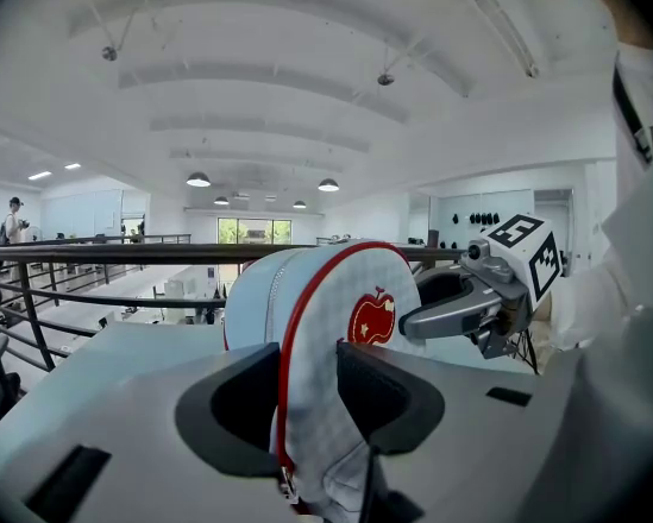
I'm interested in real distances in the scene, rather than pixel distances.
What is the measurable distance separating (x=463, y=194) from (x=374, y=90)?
11.838ft

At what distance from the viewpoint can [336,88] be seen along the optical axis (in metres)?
2.540

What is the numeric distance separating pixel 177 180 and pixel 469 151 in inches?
324.67

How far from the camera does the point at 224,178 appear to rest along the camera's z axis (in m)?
6.036

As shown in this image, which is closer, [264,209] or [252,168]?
[252,168]

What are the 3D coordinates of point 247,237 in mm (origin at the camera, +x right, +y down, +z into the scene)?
(-3249, -1003, 6984)

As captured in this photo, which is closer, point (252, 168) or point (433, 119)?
point (433, 119)

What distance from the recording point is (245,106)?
2878 millimetres

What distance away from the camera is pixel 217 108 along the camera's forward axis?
9.068 ft

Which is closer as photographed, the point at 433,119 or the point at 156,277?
the point at 433,119

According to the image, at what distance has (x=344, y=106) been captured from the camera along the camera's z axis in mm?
3042

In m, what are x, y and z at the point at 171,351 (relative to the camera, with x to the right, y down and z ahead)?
(-0.442, 0.267, 0.387)

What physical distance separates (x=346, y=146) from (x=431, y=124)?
2.374 meters

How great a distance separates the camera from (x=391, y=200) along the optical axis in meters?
4.783

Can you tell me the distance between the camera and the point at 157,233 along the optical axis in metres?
4.337

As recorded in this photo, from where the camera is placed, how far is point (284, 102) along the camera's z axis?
9.529ft

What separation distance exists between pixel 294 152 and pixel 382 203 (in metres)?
3.111
